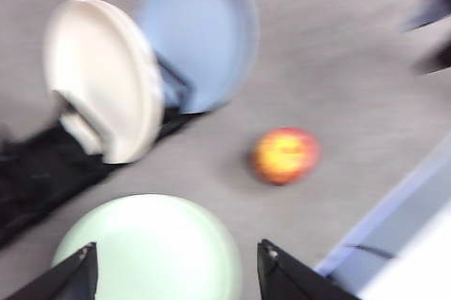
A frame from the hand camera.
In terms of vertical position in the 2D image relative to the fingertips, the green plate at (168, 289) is further down.
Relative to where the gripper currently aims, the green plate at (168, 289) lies 12 millimetres left and 232 millimetres down.
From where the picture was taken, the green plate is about 497 millimetres away.
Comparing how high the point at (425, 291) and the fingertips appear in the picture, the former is lower.
